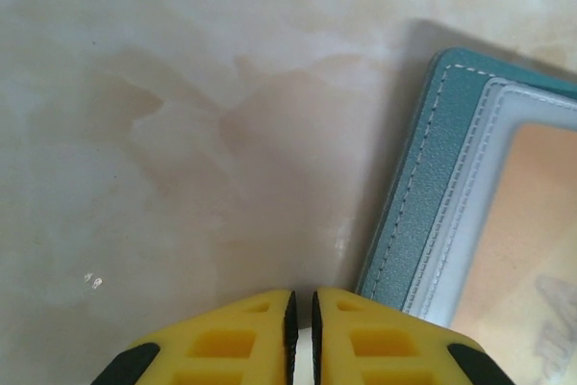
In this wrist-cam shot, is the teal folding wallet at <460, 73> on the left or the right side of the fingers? right
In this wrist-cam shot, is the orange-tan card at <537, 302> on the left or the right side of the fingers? right
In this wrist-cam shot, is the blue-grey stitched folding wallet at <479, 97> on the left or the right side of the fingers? right
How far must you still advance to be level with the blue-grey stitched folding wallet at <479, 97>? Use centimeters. roughly 1.1cm
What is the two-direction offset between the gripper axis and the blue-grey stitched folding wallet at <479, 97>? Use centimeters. 3.8cm to the right, then 4.9cm up
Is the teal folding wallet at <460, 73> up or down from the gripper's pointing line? up
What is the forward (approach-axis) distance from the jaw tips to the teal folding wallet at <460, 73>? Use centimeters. roughly 1.2cm
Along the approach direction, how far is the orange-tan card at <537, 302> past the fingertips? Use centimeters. roughly 0.8cm
